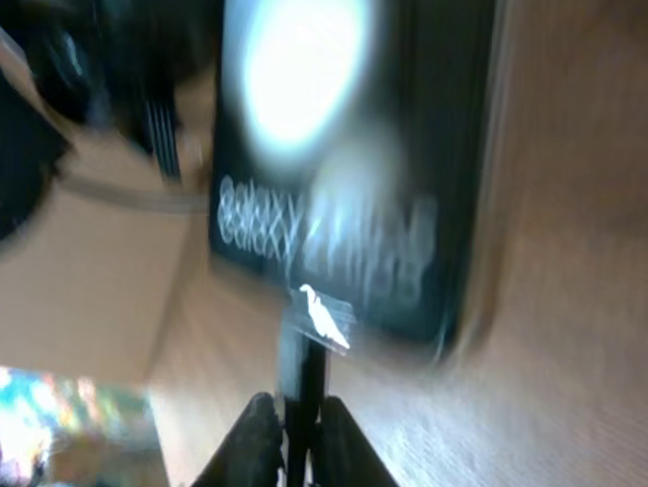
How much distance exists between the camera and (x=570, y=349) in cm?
17.8

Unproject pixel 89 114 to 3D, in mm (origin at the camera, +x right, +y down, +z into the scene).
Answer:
(-90, -49, 176)

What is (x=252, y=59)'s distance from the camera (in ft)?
0.294

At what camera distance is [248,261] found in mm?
94

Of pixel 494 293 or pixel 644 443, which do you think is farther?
pixel 494 293

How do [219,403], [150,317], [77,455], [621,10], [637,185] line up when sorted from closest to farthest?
[637,185], [621,10], [219,403], [150,317], [77,455]

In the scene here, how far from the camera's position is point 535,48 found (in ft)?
0.738

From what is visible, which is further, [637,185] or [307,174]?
[637,185]

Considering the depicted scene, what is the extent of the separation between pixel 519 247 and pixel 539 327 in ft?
0.117

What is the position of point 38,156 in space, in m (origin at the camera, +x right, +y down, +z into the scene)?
(-0.103, -0.031, 0.165)

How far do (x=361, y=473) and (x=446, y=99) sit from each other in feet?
0.160

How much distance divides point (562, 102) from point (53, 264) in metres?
0.687

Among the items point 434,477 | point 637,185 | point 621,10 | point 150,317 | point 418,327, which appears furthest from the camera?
point 150,317

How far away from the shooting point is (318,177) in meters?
0.076

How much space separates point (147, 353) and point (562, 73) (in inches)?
28.37

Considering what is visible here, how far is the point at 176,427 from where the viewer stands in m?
0.551

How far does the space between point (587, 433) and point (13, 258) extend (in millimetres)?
721

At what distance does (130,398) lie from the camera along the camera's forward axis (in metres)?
2.171

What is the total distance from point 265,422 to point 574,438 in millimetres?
138

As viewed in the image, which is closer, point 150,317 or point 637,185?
point 637,185

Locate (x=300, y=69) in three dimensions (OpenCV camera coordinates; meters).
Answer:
(-0.004, -0.029, 0.078)

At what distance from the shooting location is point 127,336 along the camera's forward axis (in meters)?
0.738

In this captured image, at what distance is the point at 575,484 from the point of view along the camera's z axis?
165 mm
